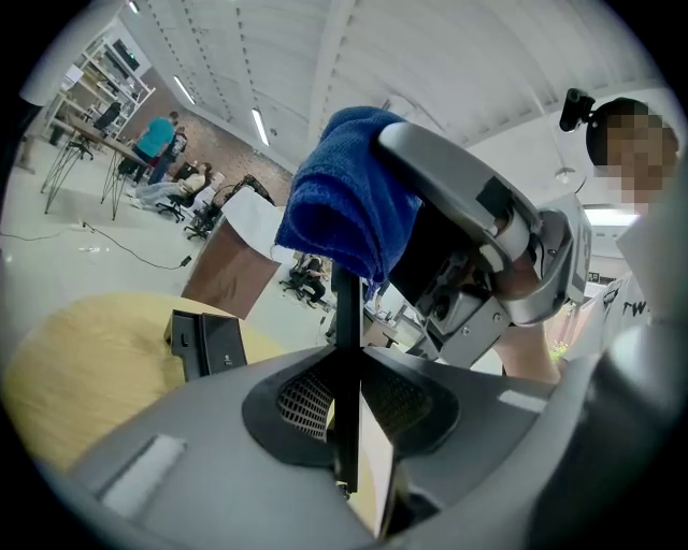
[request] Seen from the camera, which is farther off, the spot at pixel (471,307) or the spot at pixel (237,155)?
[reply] That would be the spot at pixel (237,155).
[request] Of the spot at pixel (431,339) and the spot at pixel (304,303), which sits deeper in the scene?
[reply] Farther: the spot at pixel (304,303)
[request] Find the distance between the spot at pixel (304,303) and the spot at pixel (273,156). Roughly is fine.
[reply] 395 centimeters
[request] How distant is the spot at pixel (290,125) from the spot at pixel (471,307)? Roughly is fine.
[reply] They're about 405 centimeters apart.
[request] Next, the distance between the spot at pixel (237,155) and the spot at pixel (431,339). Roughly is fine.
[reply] Estimated: 537 centimeters.
